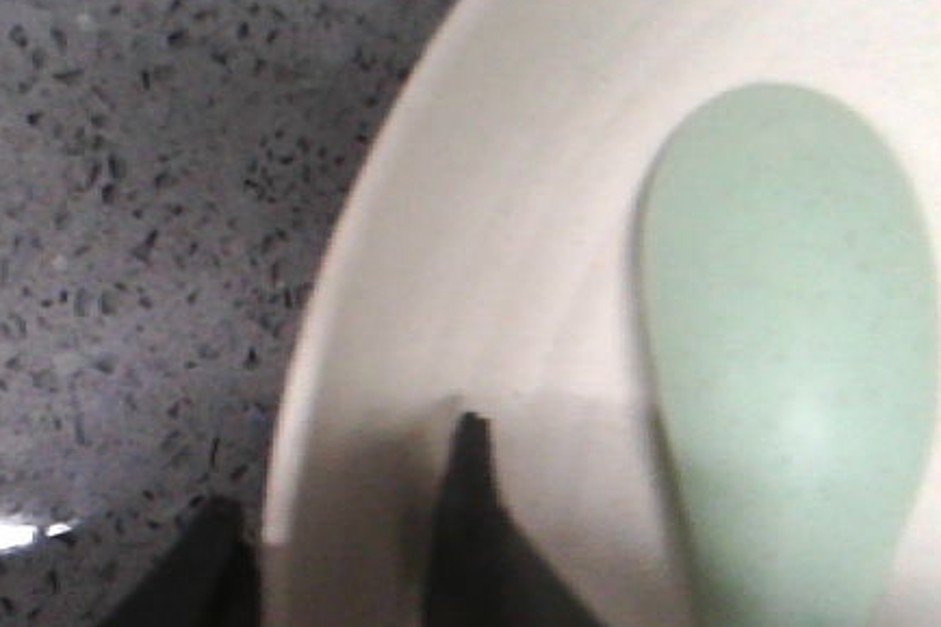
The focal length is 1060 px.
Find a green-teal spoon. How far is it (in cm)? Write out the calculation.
Location: (788, 272)
Edges: (668, 449), (934, 408)
Apparent span = √((934 − 668)² + (449 − 408)²) = 269 px
Actual span ≈ 3.5 cm
Depth = focal length × actual span ÷ apparent span = 1060 × 3.5 ÷ 269 = 13.8 cm
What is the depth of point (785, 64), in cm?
13.7
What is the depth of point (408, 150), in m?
0.12
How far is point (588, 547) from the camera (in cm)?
13.8
